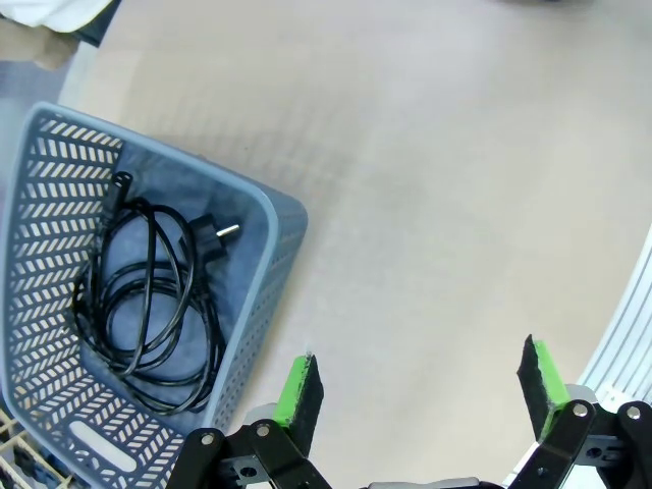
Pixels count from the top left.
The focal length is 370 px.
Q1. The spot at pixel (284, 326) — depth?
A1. 31.6 cm

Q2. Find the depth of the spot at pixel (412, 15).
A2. 26.7 cm

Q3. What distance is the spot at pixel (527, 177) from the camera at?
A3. 27.0 cm

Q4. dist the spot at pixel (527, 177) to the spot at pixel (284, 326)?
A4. 24.3 cm

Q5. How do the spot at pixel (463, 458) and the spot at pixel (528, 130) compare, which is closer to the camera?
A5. the spot at pixel (528, 130)

